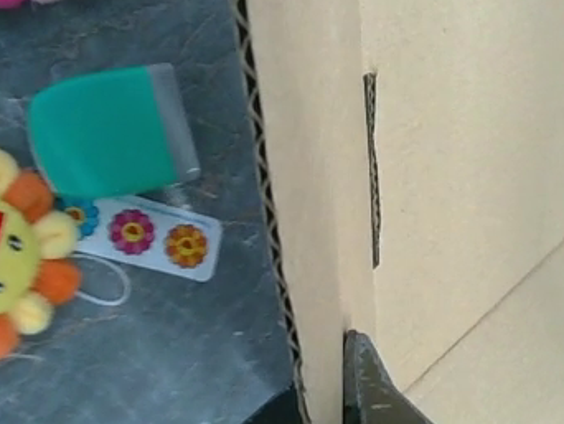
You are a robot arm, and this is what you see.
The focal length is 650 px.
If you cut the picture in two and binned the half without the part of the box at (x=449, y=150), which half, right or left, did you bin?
Left
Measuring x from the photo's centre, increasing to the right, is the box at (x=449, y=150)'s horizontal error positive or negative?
Positive
